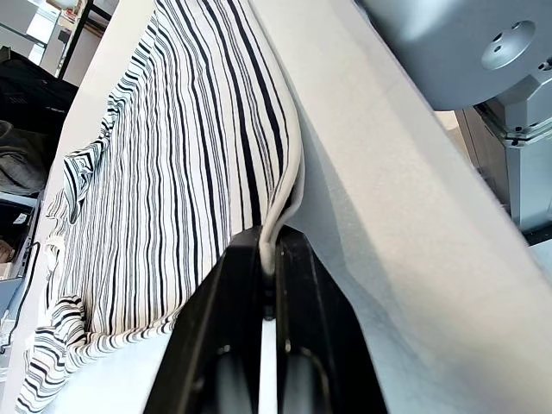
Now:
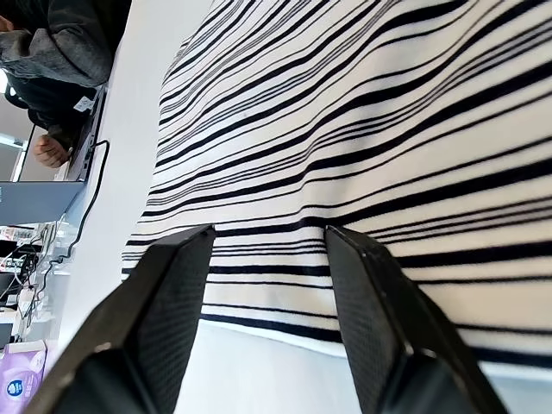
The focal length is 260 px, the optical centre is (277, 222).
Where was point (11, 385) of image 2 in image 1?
out of view
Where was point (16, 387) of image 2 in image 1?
out of view
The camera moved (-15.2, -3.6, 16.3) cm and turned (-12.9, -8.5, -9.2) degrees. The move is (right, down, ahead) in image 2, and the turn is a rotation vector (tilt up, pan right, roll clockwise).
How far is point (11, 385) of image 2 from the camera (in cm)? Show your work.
In image 1: out of view, so can't triangulate
Depth by eye ≈ 42.5 cm
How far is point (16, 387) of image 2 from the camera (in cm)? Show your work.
In image 1: out of view, so can't triangulate
Depth by eye ≈ 42.9 cm
